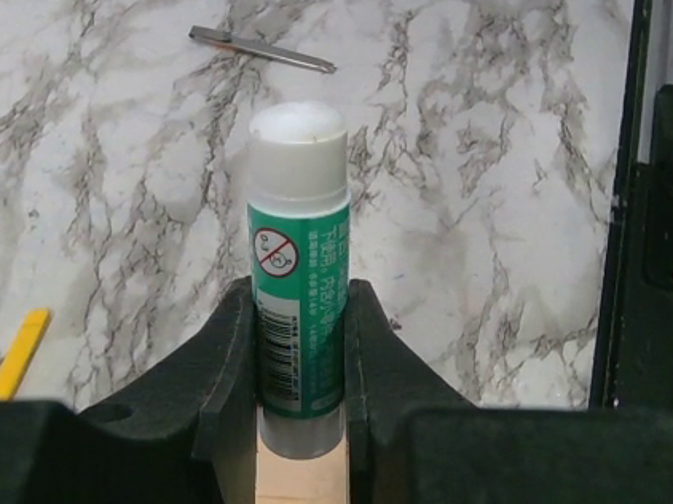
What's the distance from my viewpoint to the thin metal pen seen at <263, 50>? Around 53.8 cm.
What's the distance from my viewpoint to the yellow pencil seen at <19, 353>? Around 40.9 cm.
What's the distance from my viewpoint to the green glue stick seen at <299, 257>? Around 11.3 cm.
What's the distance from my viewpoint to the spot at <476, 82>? Around 54.4 cm.
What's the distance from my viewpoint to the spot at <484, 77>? Around 54.6 cm.
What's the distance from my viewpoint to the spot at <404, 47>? Around 55.6 cm.
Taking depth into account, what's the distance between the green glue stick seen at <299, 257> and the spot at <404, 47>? Around 48.6 cm.
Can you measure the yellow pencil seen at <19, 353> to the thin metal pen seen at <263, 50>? Around 30.9 cm.
